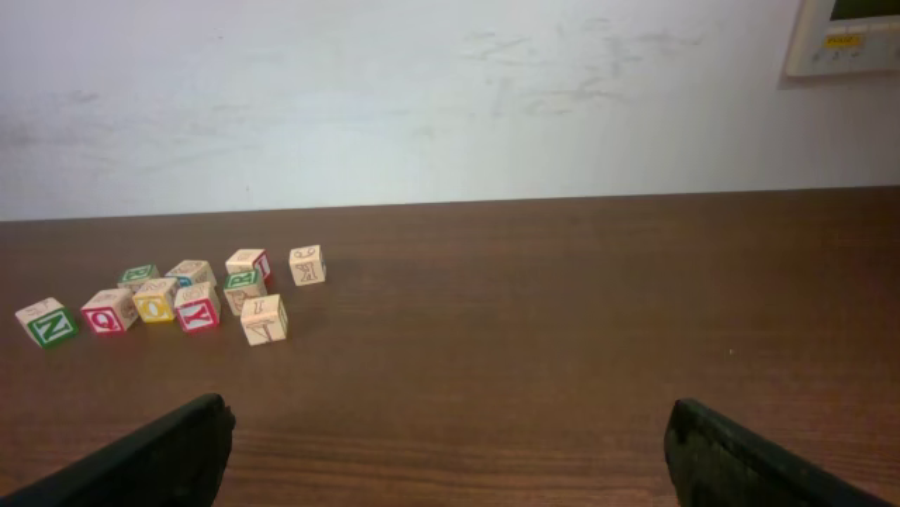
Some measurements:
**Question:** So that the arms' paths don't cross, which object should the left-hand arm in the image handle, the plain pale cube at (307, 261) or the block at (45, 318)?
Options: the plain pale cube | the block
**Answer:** the block

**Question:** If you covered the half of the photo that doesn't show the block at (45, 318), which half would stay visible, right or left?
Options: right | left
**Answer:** left

